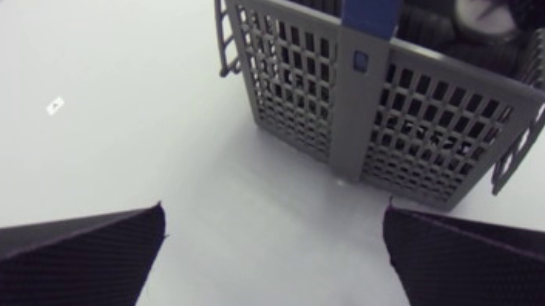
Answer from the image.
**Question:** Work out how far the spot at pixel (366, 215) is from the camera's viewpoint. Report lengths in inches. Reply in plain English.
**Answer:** The distance from the camera to the spot at pixel (366, 215) is 8.0 inches.

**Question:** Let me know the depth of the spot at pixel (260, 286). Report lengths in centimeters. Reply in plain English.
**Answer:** Seen from the camera, the spot at pixel (260, 286) lies at a depth of 18.8 centimeters.

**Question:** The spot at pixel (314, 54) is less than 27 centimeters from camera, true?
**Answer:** yes

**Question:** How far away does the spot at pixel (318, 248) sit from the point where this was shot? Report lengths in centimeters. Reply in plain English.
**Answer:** The range from the camera to the spot at pixel (318, 248) is 19.6 centimeters.

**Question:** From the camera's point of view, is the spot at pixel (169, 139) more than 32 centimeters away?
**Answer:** no

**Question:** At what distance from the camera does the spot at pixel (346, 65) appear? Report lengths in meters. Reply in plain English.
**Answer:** The camera is separated from the spot at pixel (346, 65) by 0.133 meters.

